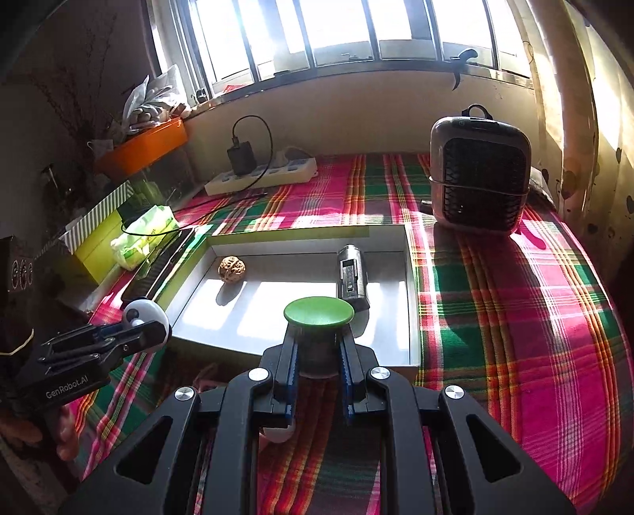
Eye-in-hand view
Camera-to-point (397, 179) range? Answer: 38.8 centimeters.
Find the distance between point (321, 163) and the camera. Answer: 50.8 centimeters.
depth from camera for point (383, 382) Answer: 7.4 centimeters.
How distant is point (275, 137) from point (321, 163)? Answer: 13.9 centimeters.
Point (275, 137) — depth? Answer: 52.6 centimeters.
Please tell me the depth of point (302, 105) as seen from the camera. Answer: 46.4 centimeters.
